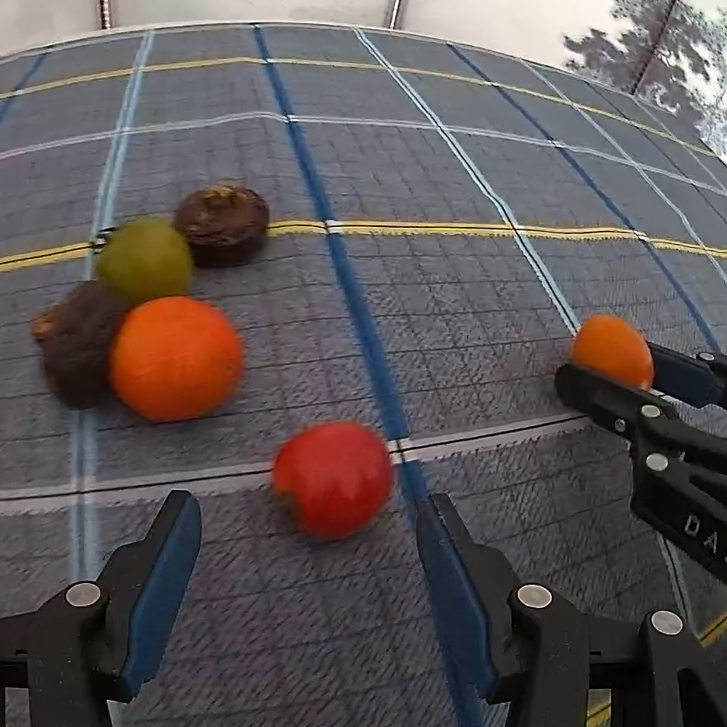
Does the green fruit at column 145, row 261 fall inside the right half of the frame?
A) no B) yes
A) no
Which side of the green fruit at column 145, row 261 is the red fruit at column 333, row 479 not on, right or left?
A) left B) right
A) left
